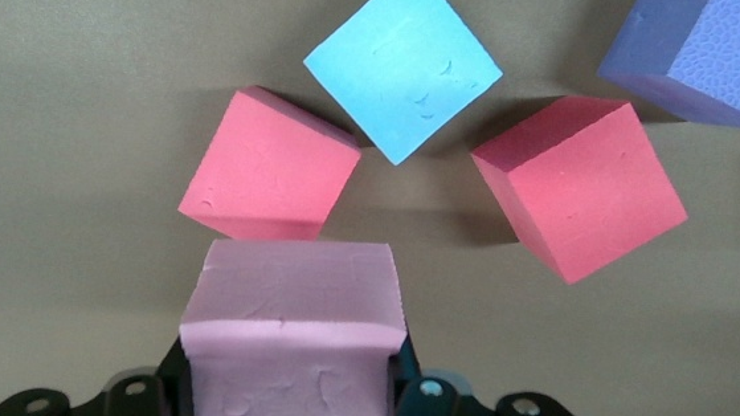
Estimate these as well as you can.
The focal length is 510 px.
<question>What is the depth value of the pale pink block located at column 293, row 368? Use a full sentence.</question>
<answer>From the viewpoint of this photo, the pale pink block located at column 293, row 368 is 0.129 metres away.</answer>
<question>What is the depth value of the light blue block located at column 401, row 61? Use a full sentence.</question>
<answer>From the viewpoint of this photo, the light blue block located at column 401, row 61 is 0.213 metres away.</answer>
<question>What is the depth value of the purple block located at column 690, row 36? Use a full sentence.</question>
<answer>From the viewpoint of this photo, the purple block located at column 690, row 36 is 0.212 metres away.</answer>
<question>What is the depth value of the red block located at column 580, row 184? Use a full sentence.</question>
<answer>From the viewpoint of this photo, the red block located at column 580, row 184 is 0.223 metres away.</answer>
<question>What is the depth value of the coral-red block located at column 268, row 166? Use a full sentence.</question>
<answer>From the viewpoint of this photo, the coral-red block located at column 268, row 166 is 0.220 metres away.</answer>
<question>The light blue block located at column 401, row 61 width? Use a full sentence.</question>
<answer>The span of the light blue block located at column 401, row 61 from edge to edge is 0.061 metres.</answer>
